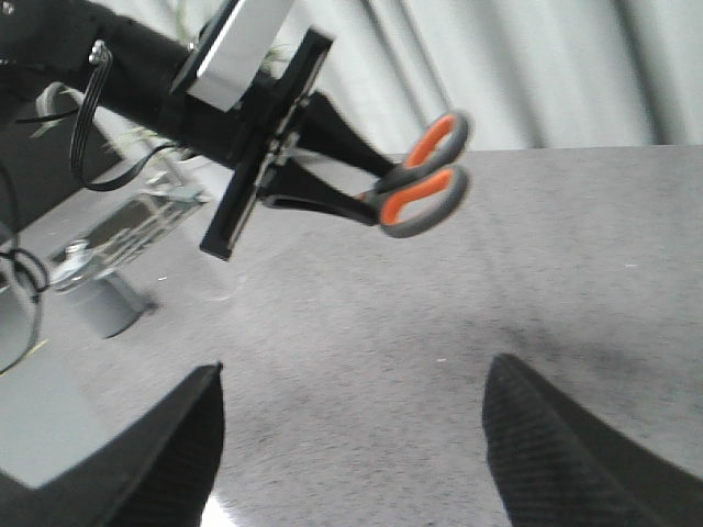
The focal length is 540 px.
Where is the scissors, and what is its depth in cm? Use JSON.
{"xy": [425, 175], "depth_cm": 32.8}
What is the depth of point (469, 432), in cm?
41.4
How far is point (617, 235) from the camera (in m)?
0.512
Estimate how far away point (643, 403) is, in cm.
36.9
